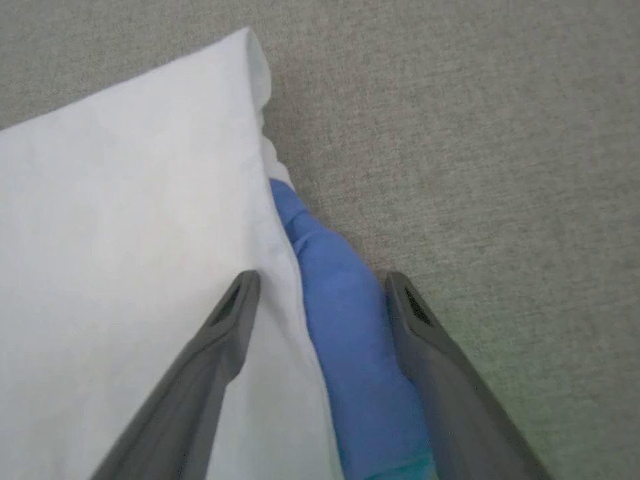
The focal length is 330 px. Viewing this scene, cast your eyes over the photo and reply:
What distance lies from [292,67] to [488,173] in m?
0.08

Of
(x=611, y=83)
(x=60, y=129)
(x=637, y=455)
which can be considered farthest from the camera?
(x=60, y=129)

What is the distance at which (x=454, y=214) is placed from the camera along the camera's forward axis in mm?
106

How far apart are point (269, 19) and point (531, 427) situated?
176mm

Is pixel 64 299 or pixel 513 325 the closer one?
pixel 513 325

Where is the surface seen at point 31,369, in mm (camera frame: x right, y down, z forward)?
(-110, 50, 122)

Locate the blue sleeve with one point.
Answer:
(345,313)

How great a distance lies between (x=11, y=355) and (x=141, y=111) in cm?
10.7

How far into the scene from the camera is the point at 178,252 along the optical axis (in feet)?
0.38

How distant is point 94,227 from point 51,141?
0.153ft

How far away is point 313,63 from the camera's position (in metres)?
0.13

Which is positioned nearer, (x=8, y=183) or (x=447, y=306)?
(x=447, y=306)

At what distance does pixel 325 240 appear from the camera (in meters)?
0.10

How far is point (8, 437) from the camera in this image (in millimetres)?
119

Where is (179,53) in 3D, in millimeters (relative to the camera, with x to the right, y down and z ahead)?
(-62, -82, 143)

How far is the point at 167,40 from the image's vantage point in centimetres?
14.7

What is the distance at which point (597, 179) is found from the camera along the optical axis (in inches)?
4.00

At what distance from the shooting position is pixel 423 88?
11.8 cm
